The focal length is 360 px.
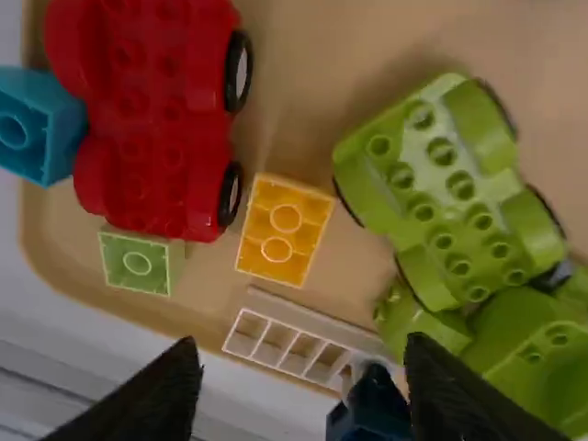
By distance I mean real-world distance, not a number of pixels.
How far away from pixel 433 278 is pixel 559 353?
2.31 inches

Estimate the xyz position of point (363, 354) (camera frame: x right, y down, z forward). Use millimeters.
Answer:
(33, 70, 192)

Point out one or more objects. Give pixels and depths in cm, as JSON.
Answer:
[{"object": "yellow block", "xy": [283, 221], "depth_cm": 14.5}]

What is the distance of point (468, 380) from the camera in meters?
0.067

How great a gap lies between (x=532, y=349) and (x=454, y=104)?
102 mm

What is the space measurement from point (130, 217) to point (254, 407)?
0.590 feet

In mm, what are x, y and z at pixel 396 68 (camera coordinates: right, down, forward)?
(35, -58, 133)

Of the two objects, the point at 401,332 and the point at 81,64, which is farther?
the point at 401,332

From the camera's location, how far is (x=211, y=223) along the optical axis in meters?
0.139

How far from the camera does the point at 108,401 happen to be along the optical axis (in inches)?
2.41

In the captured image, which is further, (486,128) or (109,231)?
(109,231)

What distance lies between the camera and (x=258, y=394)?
0.821ft

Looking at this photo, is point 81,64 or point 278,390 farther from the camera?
point 278,390

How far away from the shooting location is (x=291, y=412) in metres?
0.258

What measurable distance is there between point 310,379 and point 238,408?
0.083 metres

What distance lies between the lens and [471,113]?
0.114 metres

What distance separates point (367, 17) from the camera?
0.410 ft

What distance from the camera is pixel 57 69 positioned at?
11.6 centimetres
